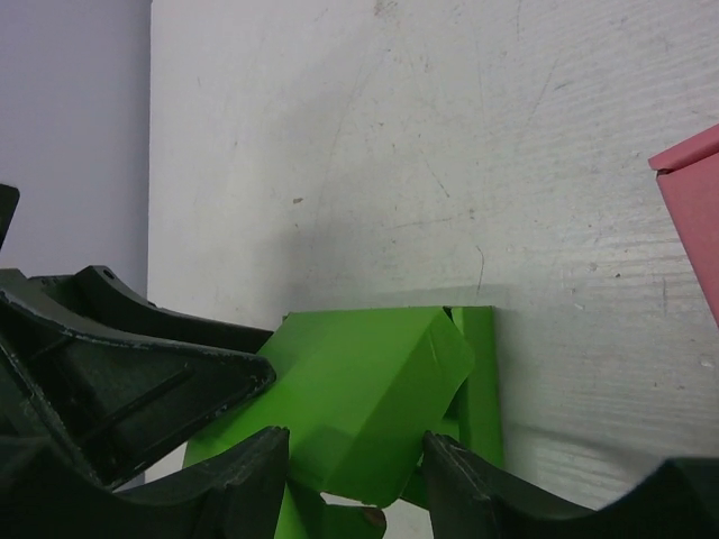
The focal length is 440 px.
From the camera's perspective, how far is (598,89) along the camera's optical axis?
5.87 inches

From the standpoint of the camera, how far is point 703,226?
4.12 inches

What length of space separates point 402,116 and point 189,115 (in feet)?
1.152

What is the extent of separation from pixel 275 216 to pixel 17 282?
0.174 metres

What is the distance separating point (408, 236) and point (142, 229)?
0.546 m

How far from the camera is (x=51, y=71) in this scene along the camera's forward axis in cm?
58.2

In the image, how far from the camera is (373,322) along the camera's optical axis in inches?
7.00

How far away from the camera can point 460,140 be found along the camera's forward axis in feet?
0.641

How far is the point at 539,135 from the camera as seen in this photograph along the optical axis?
6.52 inches

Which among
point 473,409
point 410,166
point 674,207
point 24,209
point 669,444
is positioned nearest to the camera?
point 674,207

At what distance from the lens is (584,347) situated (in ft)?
0.495

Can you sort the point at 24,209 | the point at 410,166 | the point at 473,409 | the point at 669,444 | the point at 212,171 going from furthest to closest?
the point at 24,209 → the point at 212,171 → the point at 410,166 → the point at 473,409 → the point at 669,444

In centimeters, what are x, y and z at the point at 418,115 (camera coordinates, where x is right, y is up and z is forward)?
(3.0, 7.5, 21.6)

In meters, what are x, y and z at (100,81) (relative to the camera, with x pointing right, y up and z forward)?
(-0.363, 0.264, 0.618)

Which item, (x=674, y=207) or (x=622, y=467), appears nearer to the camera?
(x=674, y=207)

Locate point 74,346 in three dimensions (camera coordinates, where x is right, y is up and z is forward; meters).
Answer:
(-0.117, -0.033, 0.182)

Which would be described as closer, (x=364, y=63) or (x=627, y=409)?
(x=627, y=409)

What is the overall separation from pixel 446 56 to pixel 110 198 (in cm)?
57.2

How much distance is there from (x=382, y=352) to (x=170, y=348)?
9.3 cm

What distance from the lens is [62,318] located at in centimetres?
17.8

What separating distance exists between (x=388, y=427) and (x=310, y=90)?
0.233 meters

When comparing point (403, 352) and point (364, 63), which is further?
point (364, 63)

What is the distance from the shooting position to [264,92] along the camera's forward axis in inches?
13.64
